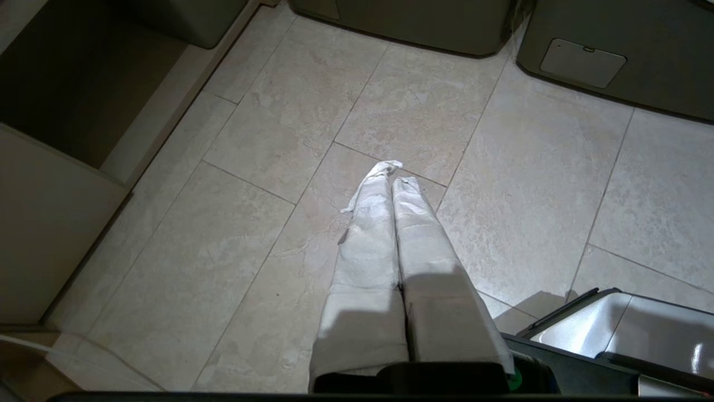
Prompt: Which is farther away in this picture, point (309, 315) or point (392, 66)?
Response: Point (392, 66).

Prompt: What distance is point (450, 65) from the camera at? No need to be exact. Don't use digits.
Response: One hundred five centimetres.

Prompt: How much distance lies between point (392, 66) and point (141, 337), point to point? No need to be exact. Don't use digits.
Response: One hundred four centimetres.

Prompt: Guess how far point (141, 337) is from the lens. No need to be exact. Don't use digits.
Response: Ninety-six centimetres.

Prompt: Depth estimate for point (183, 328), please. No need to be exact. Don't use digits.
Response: Ninety-five centimetres.

